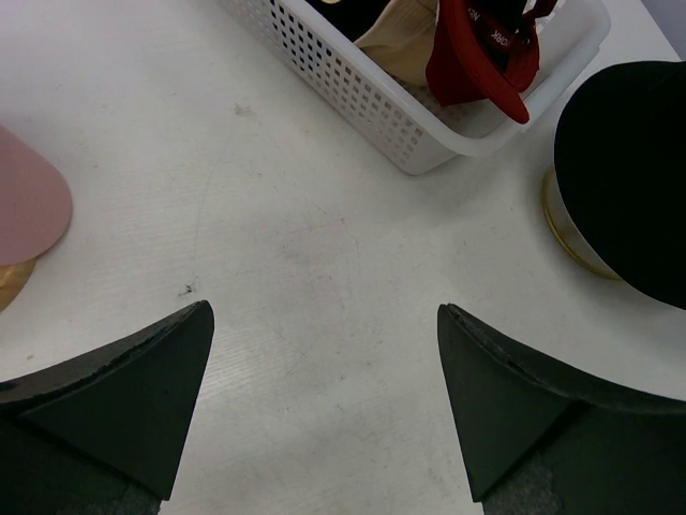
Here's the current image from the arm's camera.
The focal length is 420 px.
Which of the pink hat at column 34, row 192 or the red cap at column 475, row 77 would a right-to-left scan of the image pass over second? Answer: The pink hat
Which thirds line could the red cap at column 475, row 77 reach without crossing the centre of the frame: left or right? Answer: Right
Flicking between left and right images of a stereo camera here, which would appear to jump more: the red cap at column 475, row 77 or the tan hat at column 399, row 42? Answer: The red cap
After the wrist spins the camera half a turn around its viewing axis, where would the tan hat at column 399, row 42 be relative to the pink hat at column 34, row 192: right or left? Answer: Left
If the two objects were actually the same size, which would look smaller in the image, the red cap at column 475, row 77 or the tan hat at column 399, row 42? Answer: The tan hat
